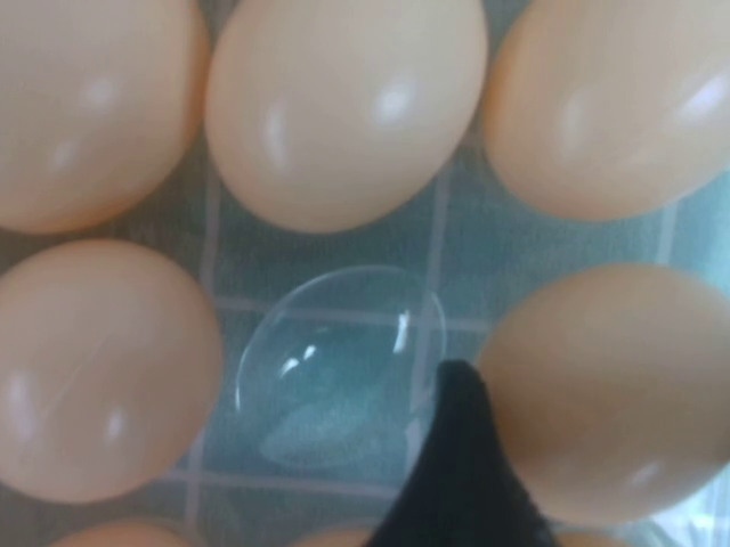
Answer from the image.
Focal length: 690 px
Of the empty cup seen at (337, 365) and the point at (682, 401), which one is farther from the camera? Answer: empty cup seen at (337, 365)
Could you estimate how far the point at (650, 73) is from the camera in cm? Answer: 10.7
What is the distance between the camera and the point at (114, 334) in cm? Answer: 11.3
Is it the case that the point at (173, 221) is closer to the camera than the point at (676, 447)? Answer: No
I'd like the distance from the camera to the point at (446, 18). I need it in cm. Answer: 10.9
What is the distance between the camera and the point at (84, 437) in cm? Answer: 11.4
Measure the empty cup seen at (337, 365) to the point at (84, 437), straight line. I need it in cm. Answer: 5.9
